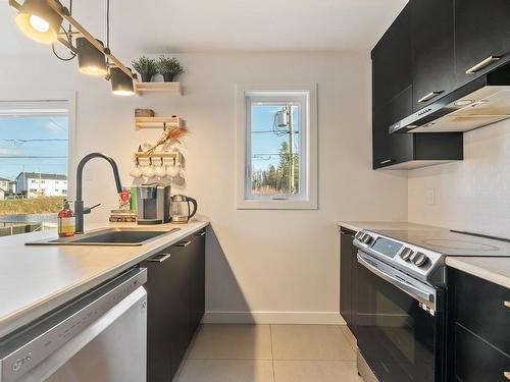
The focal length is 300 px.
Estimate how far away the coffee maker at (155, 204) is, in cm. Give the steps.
Edges: (153, 184), (153, 224)
Actual span: about 29.6 cm
Span in pixels = 224 - 184 = 40 px
Distance from the camera = focal length * actual span / span in pixels = 300 * 29.6 / 40 = 222.0 cm
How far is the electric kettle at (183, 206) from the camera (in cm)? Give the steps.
Edges: (180, 194), (180, 222)
Actual span: about 23.4 cm
Span in pixels = 222 - 194 = 28 px
Distance from the camera = focal length * actual span / span in pixels = 300 * 23.4 / 28 = 250.7 cm
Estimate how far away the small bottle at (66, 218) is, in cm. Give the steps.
Edges: (65, 200), (66, 237)
Actual span: about 18.5 cm
Span in pixels = sqrt((66 - 65)^2 + (237 - 200)^2) = 37 px
Distance from the camera = focal length * actual span / span in pixels = 300 * 18.5 / 37 = 150.0 cm
